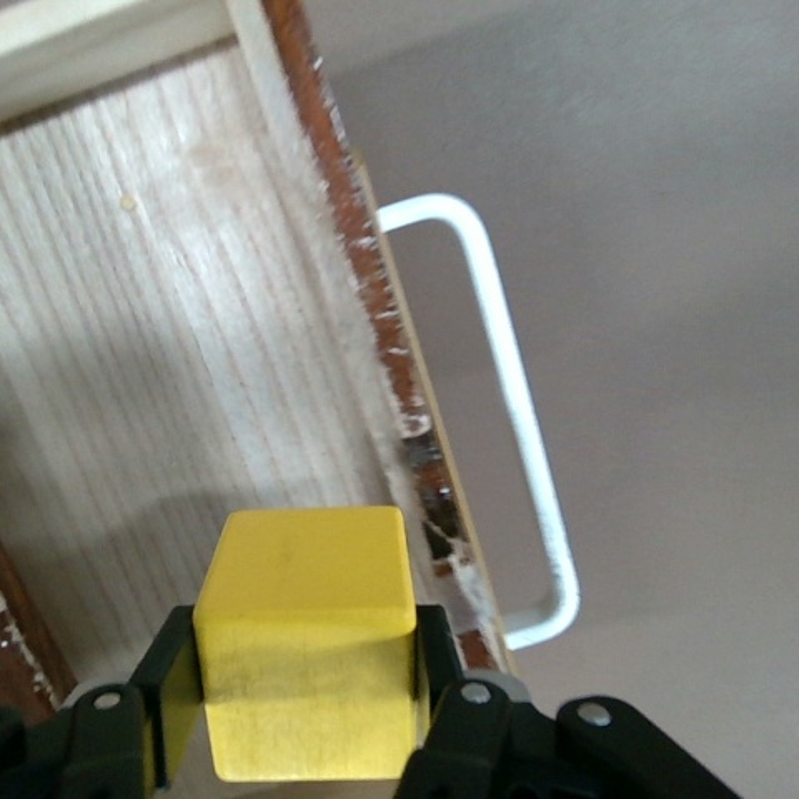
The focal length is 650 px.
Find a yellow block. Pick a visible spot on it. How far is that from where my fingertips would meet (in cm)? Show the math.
Where the fingertips would meet: at (307, 636), depth ≈ 16.4 cm
Yellow block: at (307, 606), depth ≈ 13.7 cm
Ahead = object depth − fingertip depth = 13.7 − 16.4 = -2.7 cm
Right of the fingertips ≈ 0.2 cm
Down from the fingertips ≈ -1.6 cm
Total distance = √(ahead² + right² + down²) = √((-2.7)² + 0.2² + (-1.6)²) = 3.1 cm
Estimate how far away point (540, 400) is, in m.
0.363
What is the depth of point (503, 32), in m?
0.310
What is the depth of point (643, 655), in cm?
40.9
